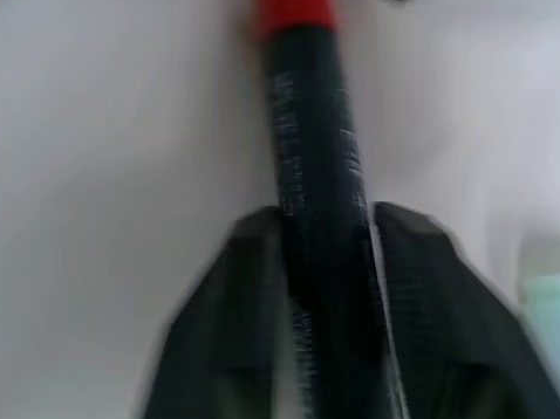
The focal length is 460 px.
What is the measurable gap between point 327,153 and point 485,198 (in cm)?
5.0

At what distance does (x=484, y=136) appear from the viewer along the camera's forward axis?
12.0cm

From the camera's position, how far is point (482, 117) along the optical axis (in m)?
0.121

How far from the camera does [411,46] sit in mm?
120

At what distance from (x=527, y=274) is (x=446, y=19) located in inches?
2.85

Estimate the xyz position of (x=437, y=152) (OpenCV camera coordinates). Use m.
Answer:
(0.040, -0.014, 0.115)

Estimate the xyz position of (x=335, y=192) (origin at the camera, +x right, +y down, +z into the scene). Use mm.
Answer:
(11, -3, 90)

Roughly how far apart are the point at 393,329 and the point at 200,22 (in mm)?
84

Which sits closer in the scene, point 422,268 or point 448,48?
point 422,268

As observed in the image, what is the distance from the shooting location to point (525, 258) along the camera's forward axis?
112mm

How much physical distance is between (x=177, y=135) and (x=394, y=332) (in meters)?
0.064

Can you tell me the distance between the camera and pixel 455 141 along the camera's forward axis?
11.7cm

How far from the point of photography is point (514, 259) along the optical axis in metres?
0.112

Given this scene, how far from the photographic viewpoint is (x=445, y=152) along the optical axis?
0.380ft

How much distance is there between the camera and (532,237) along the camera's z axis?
0.374 ft

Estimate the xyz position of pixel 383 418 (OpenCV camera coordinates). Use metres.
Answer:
(0.018, 0.037, 0.083)

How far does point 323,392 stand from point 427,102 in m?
0.076

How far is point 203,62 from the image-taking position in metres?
0.111

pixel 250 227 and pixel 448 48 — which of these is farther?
pixel 448 48

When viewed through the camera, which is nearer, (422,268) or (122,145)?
(422,268)

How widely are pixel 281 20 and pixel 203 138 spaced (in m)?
0.032
